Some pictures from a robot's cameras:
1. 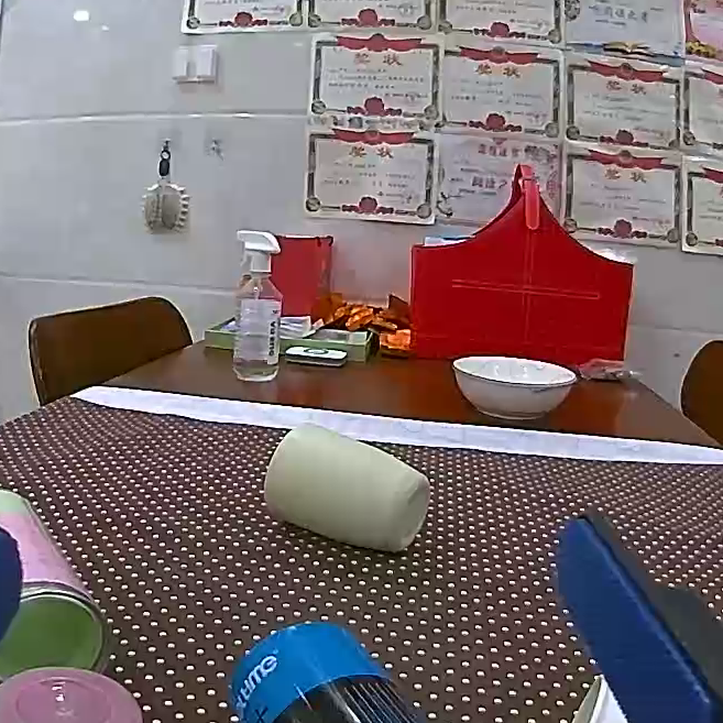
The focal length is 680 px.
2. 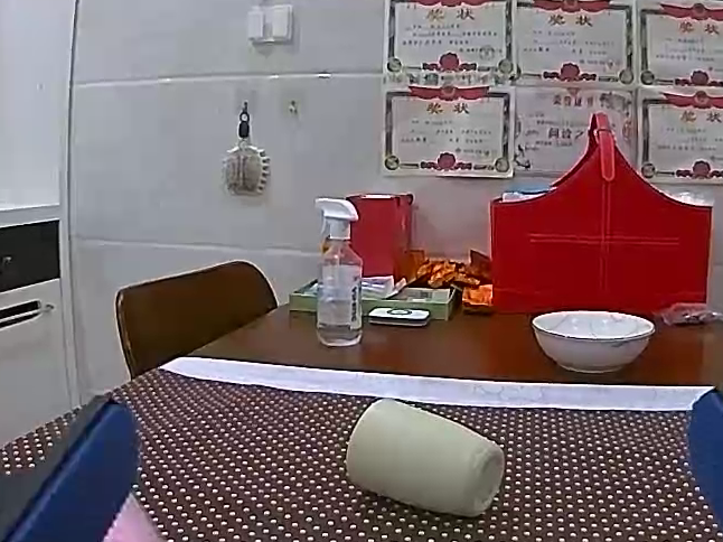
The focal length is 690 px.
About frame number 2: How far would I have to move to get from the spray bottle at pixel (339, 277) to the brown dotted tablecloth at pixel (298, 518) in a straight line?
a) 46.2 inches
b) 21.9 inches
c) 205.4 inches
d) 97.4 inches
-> b
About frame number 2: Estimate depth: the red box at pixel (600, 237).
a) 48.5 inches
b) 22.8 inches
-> a
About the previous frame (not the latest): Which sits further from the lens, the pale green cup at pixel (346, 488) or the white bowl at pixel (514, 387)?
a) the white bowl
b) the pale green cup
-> a
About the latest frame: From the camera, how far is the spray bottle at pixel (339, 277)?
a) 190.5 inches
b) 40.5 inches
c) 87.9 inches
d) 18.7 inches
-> b
